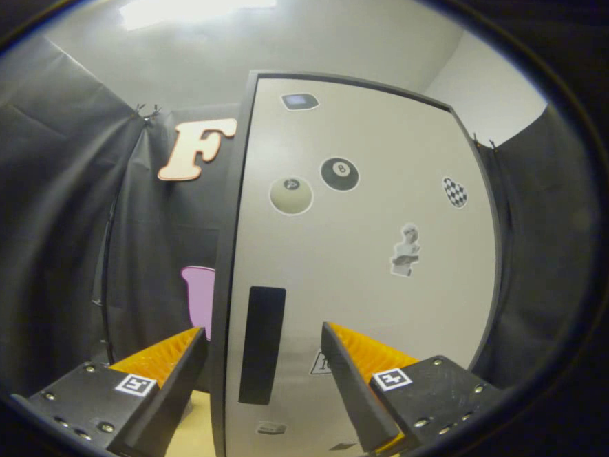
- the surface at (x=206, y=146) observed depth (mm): 721
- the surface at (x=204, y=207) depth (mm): 648
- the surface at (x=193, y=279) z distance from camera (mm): 569
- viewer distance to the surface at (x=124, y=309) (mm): 470
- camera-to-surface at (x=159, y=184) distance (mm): 645
